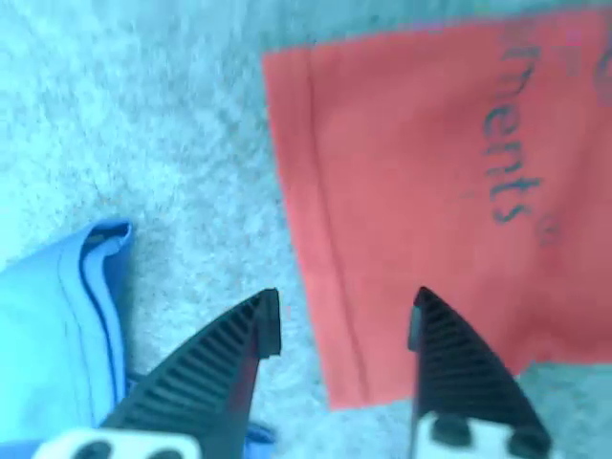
- From this vantage point, how far off is the red shirt near <430, 191> in cm?
- 17.0 cm.
- Depth to point <129, 75>, please. Give it in cm.
- 15.7 cm.
- How far is point <26, 304> from me, looking through this camera in cm?
- 17.7 cm.
- How far do you reckon point <400, 388> is from point <129, 342> in cm?
- 12.5 cm.
- what depth is point <129, 342> at
Give it in cm.
- 19.3 cm.
- Tell me the distance from the viewpoint to point <363, 363>. Give it in cm.
- 19.7 cm.
- Estimate the distance from the camera to point <589, 235>. Give it in cm.
- 17.5 cm.
